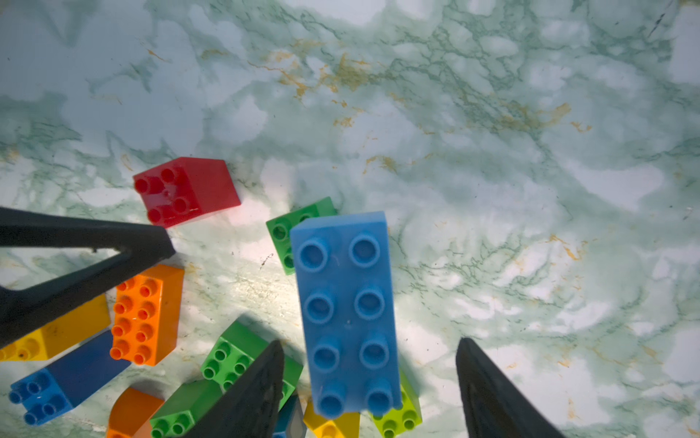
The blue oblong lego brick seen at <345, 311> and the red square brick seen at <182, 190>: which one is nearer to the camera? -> The blue oblong lego brick.
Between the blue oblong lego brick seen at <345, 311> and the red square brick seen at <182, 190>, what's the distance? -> 12.0 cm.
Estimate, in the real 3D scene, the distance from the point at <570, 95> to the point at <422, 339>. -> 18.6 cm.
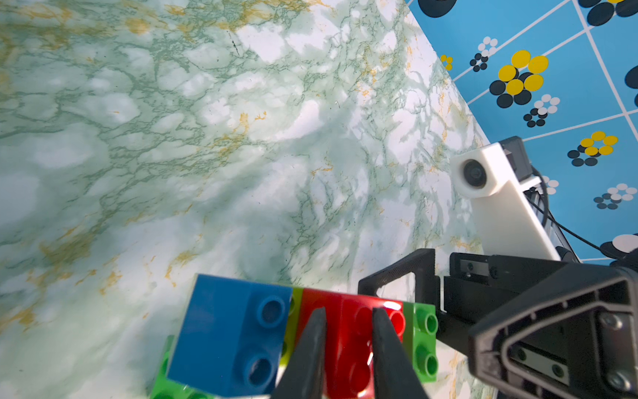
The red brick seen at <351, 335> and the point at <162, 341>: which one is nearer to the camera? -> The red brick seen at <351, 335>.
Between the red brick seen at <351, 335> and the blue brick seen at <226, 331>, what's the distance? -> 4.4 cm.
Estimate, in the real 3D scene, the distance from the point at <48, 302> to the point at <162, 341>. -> 6.2 cm.
